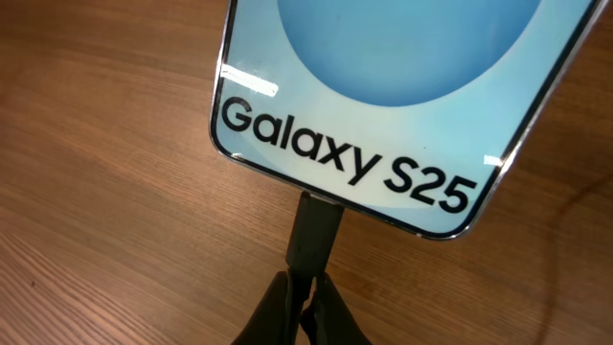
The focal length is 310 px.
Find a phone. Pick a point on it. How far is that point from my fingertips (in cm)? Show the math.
Where the fingertips would meet: at (302, 285), depth ≈ 9.5 cm
Phone: at (381, 95), depth ≈ 6.8 cm
Ahead = object depth − fingertip depth = 6.8 − 9.5 = -2.7 cm
Right of the fingertips ≈ 1.7 cm
Down from the fingertips ≈ -5.2 cm
Distance = √(ahead² + right² + down²) = √((-2.7)² + 1.7² + (-5.2)²) = 6.1 cm
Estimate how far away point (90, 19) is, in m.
0.44
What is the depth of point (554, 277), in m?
0.25
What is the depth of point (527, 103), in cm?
6.2
